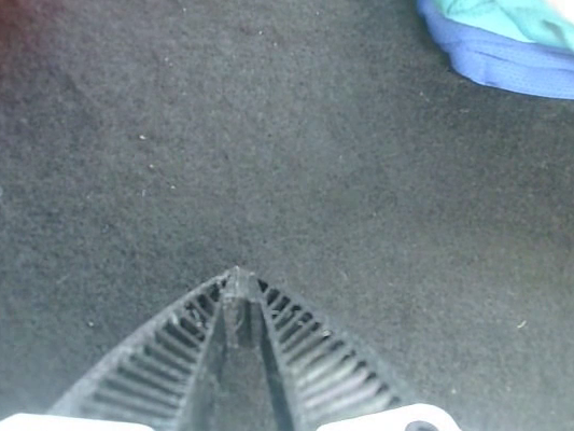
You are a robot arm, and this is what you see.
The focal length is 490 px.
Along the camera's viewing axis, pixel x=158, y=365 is 3.6 inches out.
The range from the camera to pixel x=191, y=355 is 3.8 inches.
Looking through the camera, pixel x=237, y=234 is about 5.8 inches away.
